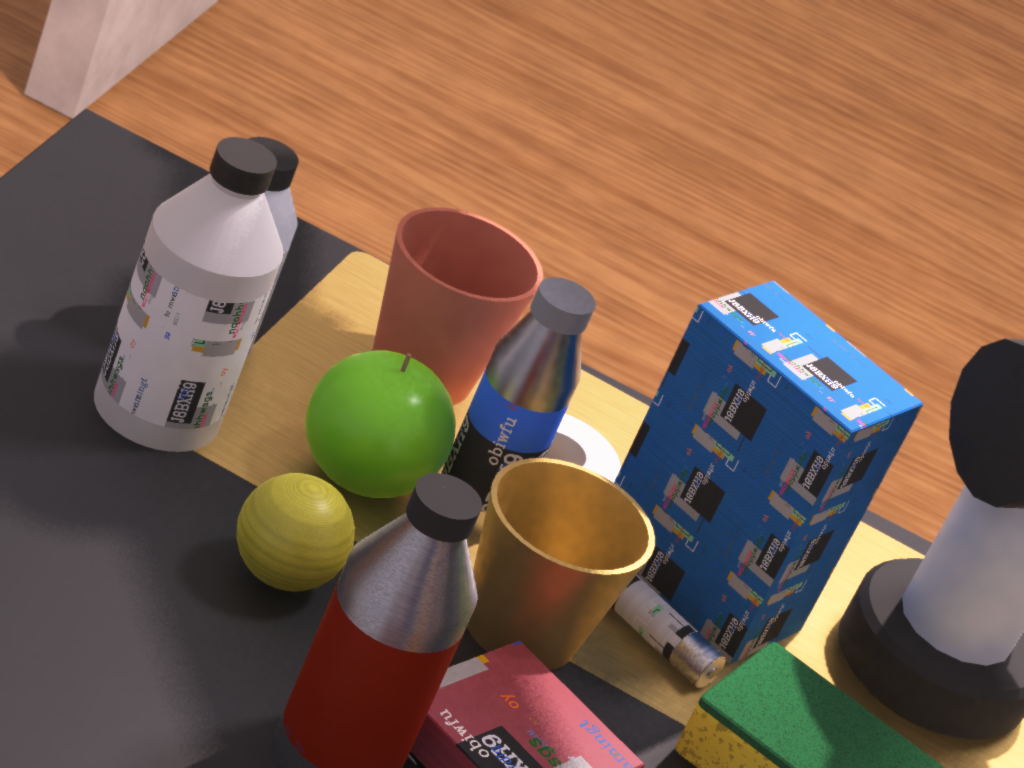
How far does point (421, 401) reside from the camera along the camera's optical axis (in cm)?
143.0

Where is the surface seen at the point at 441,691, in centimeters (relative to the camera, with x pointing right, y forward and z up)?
(-3.3, 131.9, -14.2)

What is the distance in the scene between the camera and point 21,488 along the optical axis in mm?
1375

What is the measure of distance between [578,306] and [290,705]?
261 millimetres

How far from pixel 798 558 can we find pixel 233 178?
33.9cm

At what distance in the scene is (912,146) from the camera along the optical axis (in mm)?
3498

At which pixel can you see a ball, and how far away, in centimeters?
[295,532], 134.7 centimeters

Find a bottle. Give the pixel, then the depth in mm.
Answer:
(386, 636), 1224 mm

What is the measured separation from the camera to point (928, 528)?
2.83 metres

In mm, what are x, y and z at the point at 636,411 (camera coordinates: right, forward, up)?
(70, 1616, -16)

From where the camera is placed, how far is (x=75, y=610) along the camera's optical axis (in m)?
1.32

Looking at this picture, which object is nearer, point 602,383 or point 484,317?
point 484,317

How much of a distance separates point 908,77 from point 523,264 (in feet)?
7.16

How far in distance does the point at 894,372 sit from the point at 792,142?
448 mm

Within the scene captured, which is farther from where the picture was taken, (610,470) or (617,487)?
(610,470)

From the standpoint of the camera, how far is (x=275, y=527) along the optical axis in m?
1.35

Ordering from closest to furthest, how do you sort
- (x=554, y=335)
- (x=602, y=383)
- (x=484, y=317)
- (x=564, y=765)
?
(x=564, y=765), (x=554, y=335), (x=484, y=317), (x=602, y=383)

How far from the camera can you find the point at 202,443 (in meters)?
1.45

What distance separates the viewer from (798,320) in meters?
1.44
